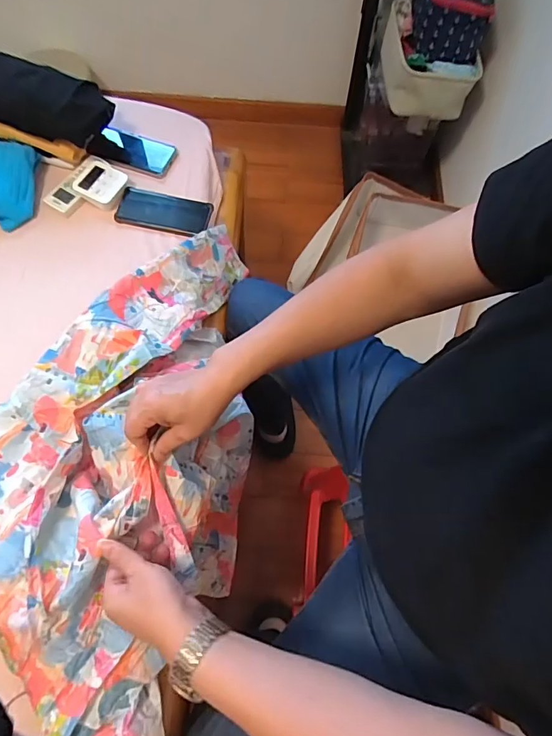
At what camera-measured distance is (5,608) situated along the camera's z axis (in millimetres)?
494

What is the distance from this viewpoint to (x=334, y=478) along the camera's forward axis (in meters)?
0.911

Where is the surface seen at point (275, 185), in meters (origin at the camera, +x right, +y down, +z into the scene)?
(-0.002, -0.597, 1.468)

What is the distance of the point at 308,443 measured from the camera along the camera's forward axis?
1.184 m

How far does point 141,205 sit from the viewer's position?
784mm

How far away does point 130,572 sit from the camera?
47.0cm

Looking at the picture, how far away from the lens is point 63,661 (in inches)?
19.64

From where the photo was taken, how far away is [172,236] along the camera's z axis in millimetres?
771

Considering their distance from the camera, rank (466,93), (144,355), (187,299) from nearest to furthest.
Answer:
(144,355), (187,299), (466,93)

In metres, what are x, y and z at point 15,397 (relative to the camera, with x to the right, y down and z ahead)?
(-0.342, 0.038, 0.583)

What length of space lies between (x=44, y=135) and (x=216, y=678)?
2.759 feet

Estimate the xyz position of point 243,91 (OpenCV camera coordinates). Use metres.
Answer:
(-0.122, -1.015, 1.634)

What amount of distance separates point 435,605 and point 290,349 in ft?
0.861

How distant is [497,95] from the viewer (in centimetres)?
126.4

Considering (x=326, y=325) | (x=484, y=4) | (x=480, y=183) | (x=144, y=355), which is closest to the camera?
(x=326, y=325)

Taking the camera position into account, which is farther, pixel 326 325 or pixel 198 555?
pixel 198 555

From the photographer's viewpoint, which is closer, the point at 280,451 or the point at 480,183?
the point at 280,451

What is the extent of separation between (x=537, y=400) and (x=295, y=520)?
92.3 centimetres

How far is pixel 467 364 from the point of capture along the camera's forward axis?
1.144 ft

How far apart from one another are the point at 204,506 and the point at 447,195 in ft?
4.151

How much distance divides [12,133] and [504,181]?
80.9 centimetres

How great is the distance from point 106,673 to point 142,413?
29.1cm

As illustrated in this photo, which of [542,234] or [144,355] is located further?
[144,355]
